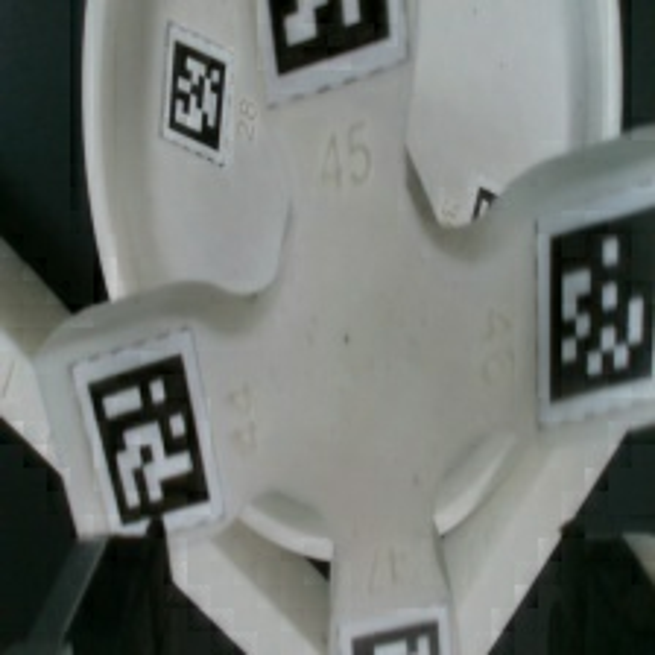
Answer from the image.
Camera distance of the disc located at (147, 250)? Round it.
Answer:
around 8 in
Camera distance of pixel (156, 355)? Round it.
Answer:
around 4 in
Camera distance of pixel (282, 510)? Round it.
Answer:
around 9 in
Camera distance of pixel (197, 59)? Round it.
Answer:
around 7 in
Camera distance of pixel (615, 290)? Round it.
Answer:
around 3 in
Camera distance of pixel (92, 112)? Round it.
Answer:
around 7 in
